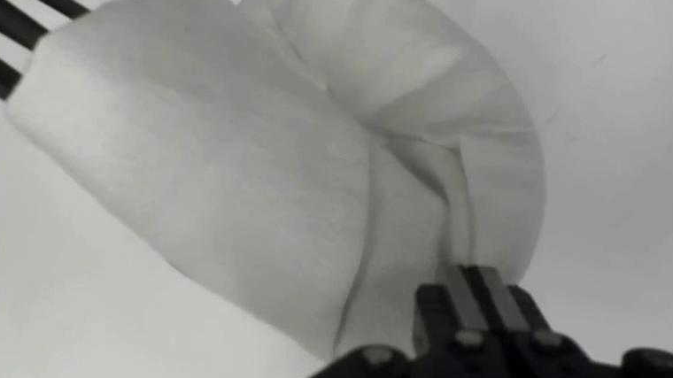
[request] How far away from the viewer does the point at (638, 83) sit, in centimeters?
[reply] about 42.9 centimeters
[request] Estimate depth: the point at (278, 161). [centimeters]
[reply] about 16.9 centimeters
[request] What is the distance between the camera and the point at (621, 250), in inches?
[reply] about 17.4 inches
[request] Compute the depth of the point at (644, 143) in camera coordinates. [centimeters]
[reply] about 43.4 centimeters
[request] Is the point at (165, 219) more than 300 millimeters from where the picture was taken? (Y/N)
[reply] N
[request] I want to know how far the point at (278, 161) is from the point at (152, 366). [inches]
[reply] about 11.9 inches
